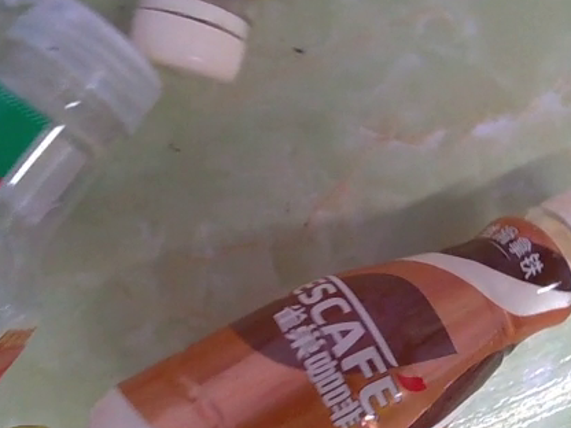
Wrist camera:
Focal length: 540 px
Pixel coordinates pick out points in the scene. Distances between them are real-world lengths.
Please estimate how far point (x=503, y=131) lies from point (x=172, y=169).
11.5 centimetres

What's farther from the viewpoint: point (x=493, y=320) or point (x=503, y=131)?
point (x=503, y=131)

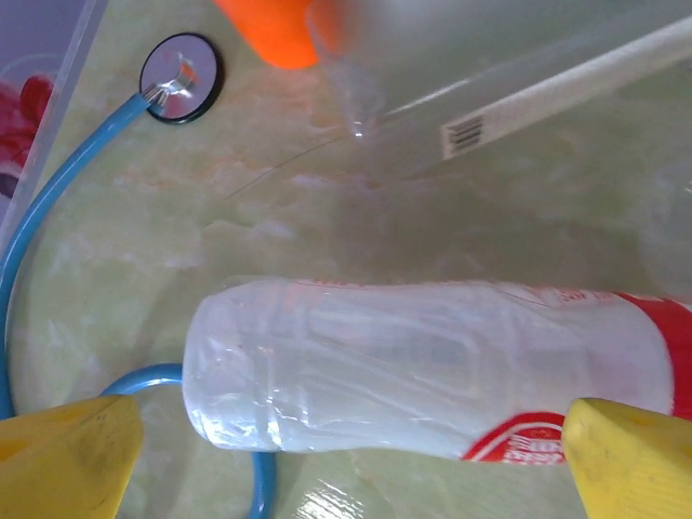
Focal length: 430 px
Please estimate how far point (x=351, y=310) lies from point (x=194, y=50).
15.7 centimetres

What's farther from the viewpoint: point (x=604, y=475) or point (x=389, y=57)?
point (x=389, y=57)

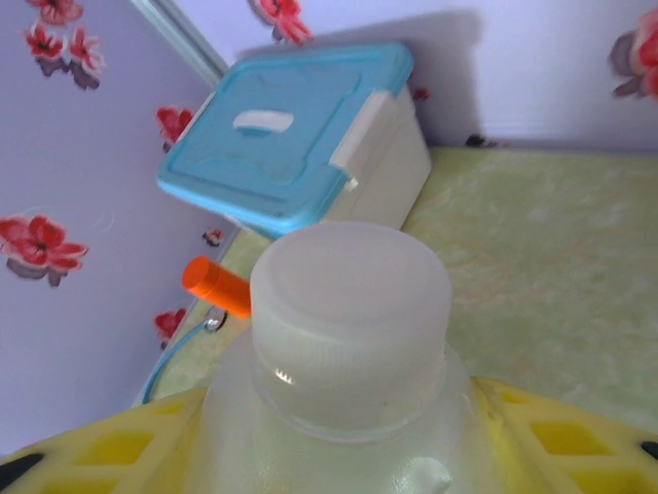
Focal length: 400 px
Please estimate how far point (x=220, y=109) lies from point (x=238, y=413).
55.9 centimetres

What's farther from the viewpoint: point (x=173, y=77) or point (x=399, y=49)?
point (x=173, y=77)

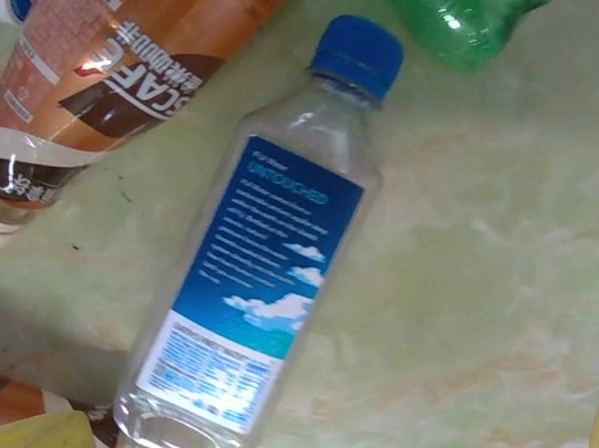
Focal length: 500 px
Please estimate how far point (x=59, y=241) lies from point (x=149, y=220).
3.9 centimetres

